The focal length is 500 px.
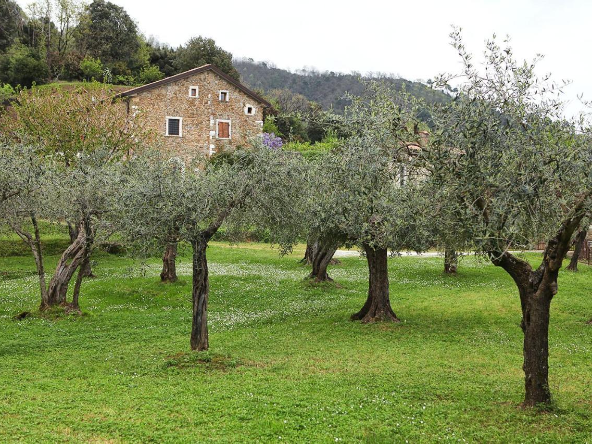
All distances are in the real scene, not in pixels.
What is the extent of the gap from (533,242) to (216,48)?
68844 millimetres

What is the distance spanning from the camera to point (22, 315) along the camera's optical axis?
60.4ft

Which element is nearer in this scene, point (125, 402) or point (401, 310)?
point (125, 402)

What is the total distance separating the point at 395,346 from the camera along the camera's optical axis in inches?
596

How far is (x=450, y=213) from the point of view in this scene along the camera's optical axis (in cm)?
857

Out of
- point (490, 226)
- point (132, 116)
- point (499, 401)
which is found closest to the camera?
point (490, 226)

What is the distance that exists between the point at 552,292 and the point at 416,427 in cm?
345

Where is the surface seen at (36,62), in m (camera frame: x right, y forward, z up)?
(-32.96, 64.22, 20.29)

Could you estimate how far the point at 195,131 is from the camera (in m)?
55.0

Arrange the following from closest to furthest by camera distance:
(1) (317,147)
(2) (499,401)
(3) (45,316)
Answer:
(2) (499,401) < (3) (45,316) < (1) (317,147)

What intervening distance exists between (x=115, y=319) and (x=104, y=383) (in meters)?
7.54

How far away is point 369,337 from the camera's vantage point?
1643 cm

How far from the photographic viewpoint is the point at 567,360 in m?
13.2

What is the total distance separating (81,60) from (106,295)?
185 ft

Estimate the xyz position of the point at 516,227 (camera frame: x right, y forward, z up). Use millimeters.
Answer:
(3438, 7699, -89)

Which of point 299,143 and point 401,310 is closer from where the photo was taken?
point 401,310

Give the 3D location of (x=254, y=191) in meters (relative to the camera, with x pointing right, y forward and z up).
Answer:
(-1.09, 13.30, 0.80)

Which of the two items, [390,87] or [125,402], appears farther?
[390,87]

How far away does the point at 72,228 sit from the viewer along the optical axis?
23179 mm

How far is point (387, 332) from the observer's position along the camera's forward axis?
1702 centimetres

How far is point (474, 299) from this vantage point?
75.4 feet

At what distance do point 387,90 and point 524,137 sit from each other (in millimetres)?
4260

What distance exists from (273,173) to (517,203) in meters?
7.22
